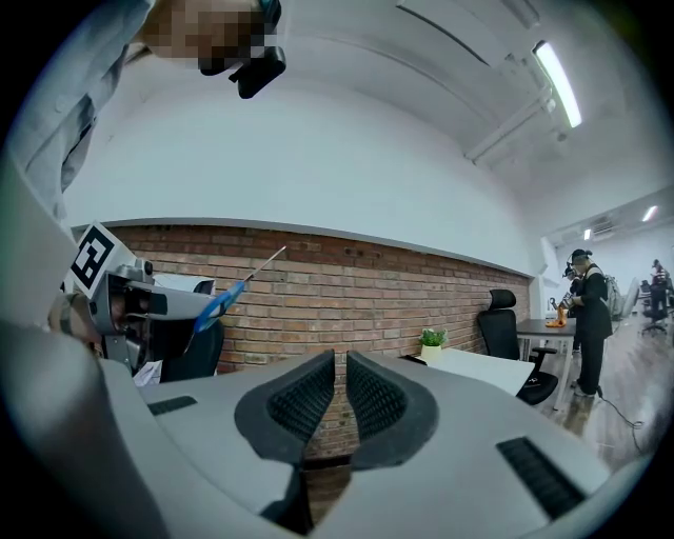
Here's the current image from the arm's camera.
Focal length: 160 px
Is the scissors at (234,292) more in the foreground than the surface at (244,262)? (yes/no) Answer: Yes.
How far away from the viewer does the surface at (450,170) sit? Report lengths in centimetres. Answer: Approximately 124.4 cm.
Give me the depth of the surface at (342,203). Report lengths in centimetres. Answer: Approximately 81.1 cm.
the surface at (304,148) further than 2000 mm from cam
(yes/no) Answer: No.
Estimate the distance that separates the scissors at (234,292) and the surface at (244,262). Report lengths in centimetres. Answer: Approximately 71.2 cm.
